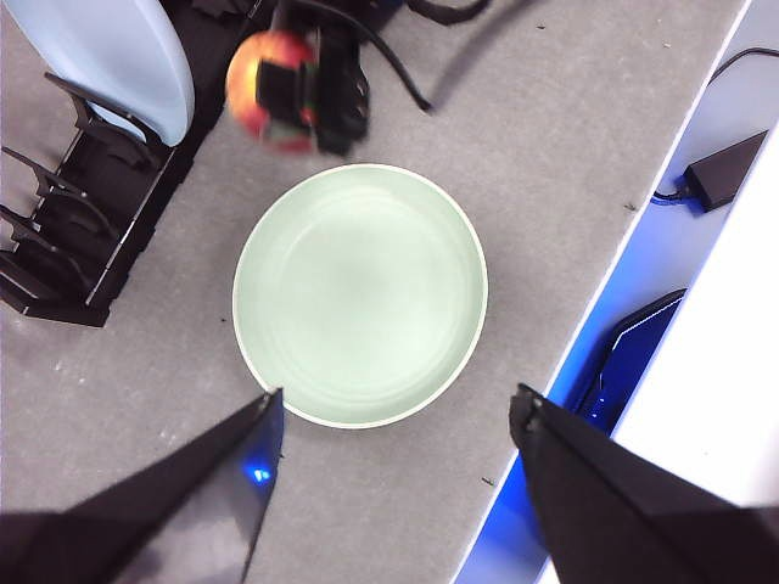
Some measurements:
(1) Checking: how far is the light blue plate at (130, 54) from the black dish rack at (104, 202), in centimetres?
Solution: It's about 13.9 cm.
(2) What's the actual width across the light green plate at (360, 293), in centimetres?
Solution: Close to 19.9 cm.
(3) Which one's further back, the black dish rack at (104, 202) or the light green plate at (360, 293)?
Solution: The more distant is the black dish rack.
